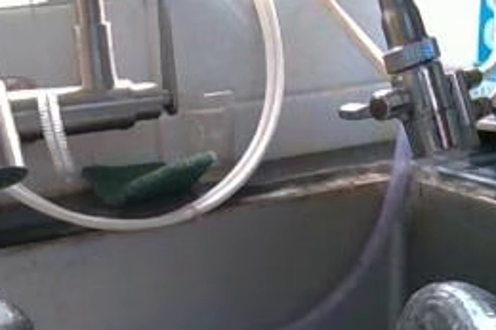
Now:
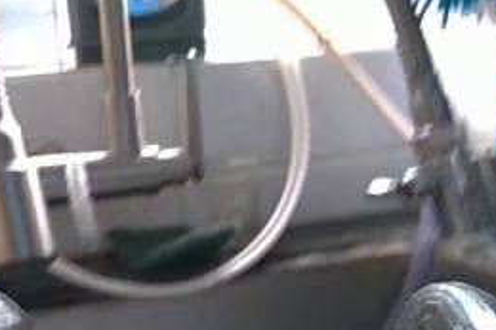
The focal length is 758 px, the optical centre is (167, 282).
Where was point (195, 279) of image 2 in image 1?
[172, 212]
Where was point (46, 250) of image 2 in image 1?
[18, 165]
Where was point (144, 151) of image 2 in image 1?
[117, 84]
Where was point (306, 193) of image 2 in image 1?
[281, 126]
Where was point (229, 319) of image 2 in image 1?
[207, 252]
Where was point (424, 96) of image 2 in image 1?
[396, 10]
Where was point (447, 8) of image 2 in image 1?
out of view
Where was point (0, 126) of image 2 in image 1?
out of view
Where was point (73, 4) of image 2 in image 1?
out of view
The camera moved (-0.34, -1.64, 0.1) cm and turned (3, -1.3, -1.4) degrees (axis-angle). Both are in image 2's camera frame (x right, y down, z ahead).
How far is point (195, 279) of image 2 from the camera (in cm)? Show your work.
In image 1: (172, 212)
Lens distortion: small
Corrected for the turn = (172, 212) rotated by (-3, 1.3, 1.4) degrees = (190, 252)
Disparity in y = 252 − 279 = -27 px
Pixels from centre = 252 − 282 = -30 px
Depth = (focal length × move down − pixels from centre × move ahead) ÷ disparity = (758 × (-1.64) − (-30) × 0.1) ÷ (-27) = (-1243.12 − (-3)) ÷ (-27) = -1240.12 ÷ (-27) = 45.9 cm
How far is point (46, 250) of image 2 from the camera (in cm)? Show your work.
In image 1: (18, 165)
Lens distortion: small
Corrected for the turn = (18, 165) rotated by (-3, 1.3, 1.4) degrees = (39, 202)
Disparity in y = 202 − 250 = -48 px
Pixels from centre = 202 − 282 = -80 px
Depth = (focal length × move down − pixels from centre × move ahead) ÷ disparity = (758 × (-1.64) − (-80) × 0.1) ÷ (-48) = (-1243.12 − (-8)) ÷ (-48) = -1235.12 ÷ (-48) = 25.7 cm
